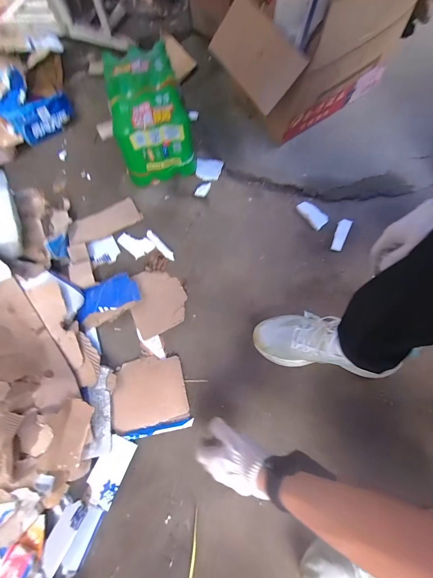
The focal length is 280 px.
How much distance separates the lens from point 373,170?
0.92 meters

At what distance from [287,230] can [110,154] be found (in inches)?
24.97

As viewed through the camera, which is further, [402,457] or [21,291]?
[21,291]

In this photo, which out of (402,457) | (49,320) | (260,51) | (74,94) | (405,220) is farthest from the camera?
(74,94)

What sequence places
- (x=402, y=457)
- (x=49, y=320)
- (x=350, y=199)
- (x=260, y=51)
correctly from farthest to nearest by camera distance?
(x=350, y=199) > (x=260, y=51) > (x=49, y=320) > (x=402, y=457)

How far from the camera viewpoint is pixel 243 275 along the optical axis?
720mm

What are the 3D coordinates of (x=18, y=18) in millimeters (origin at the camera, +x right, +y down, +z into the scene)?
(-749, -1018, 1056)

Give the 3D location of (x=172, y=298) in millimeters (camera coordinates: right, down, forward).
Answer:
(-106, 22, 665)

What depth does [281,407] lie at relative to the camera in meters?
0.58

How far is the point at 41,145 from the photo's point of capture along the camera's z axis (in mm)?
951

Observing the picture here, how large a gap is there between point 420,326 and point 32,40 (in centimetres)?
149.2

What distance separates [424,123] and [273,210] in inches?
24.17

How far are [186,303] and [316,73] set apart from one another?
0.62m

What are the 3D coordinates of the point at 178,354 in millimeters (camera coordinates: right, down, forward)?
(-86, 148, 629)

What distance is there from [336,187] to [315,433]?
0.63 meters

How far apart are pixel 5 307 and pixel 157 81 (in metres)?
0.61

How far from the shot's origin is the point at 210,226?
0.78 metres

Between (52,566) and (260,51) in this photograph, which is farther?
(260,51)

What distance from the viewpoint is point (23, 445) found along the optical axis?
49.0cm

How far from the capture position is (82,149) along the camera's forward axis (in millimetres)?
951

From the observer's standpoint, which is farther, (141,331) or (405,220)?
(141,331)

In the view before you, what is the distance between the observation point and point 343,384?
0.59 meters

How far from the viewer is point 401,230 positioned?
43.0 cm
